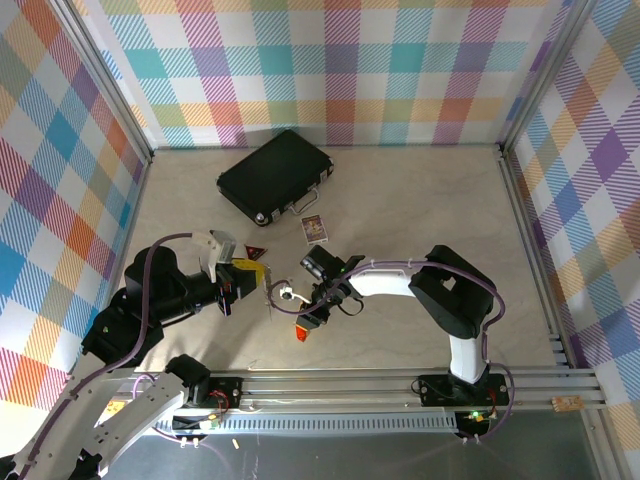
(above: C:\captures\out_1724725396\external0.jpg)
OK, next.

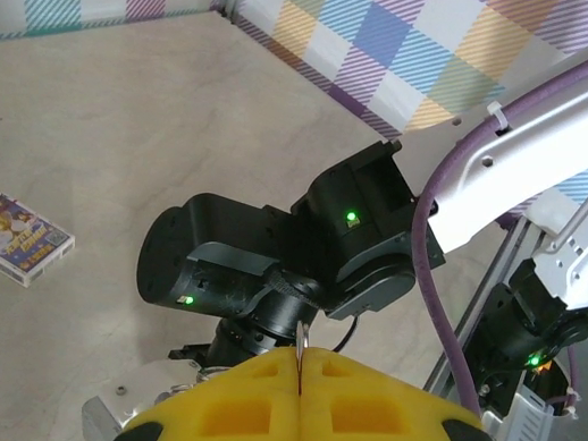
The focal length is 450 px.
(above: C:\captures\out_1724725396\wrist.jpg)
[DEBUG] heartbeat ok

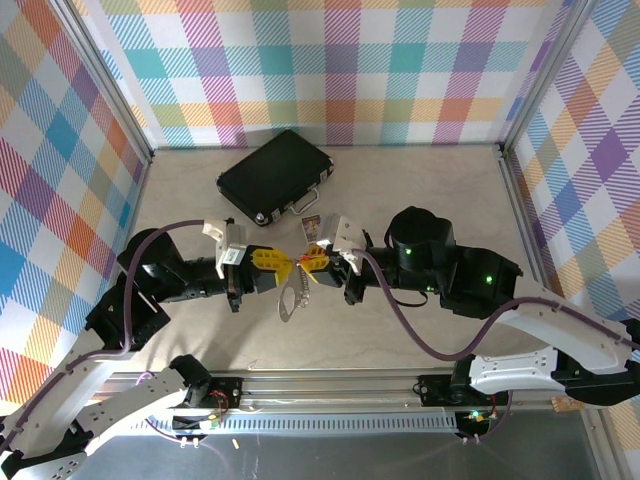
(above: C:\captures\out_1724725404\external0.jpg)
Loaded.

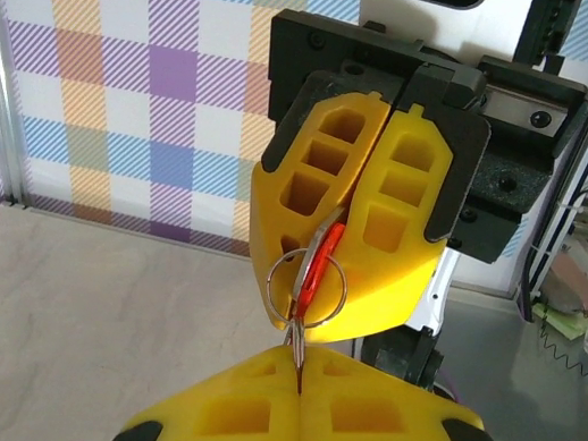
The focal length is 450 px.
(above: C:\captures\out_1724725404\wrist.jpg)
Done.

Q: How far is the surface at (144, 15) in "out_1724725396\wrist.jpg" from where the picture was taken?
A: 81.1 cm.
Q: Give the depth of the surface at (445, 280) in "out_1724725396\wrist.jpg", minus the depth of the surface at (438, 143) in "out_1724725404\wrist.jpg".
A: 49.3 cm.
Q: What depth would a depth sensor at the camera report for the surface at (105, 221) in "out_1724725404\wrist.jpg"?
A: 94.6 cm.
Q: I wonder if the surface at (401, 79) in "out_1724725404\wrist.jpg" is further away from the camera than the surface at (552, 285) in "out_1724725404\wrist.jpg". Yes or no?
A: No.
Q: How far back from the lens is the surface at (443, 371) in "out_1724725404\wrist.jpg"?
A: 65.6 cm.
